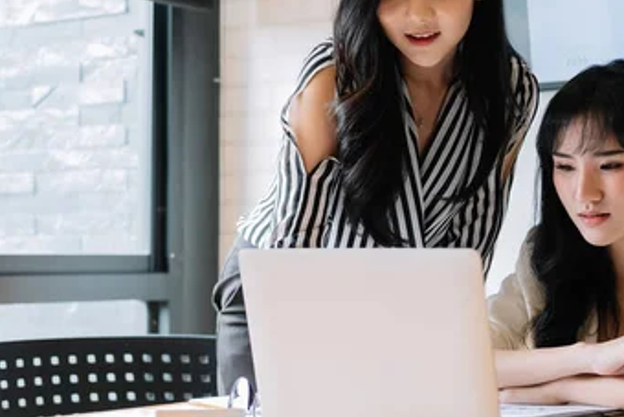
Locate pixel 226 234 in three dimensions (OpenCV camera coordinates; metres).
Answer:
(-0.24, 0.07, 3.89)

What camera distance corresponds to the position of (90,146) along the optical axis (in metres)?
3.68

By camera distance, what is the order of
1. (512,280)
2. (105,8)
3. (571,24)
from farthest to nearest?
(105,8), (571,24), (512,280)

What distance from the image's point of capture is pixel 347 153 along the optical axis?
2086 mm

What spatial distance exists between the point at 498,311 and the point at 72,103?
1801 millimetres

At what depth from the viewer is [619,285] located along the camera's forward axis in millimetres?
2080

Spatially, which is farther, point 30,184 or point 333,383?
point 30,184

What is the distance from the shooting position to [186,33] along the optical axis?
388 cm

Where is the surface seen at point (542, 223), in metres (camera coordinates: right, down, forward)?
(0.35, 0.02, 2.12)

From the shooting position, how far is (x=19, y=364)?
7.02 ft

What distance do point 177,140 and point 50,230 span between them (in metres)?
0.48

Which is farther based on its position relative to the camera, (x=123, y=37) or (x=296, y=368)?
(x=123, y=37)

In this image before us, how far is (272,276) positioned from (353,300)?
108 mm

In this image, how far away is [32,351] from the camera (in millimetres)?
2157

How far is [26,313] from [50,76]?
602 millimetres

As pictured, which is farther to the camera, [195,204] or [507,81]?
[195,204]

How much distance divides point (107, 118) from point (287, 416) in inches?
89.7

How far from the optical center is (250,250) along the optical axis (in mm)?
1537

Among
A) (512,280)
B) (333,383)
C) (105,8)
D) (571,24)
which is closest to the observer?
(333,383)

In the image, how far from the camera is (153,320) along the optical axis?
3863 mm

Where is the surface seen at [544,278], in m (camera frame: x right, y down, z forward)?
(0.35, 0.11, 2.09)

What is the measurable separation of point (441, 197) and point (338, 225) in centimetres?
20

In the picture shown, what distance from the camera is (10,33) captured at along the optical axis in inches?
136
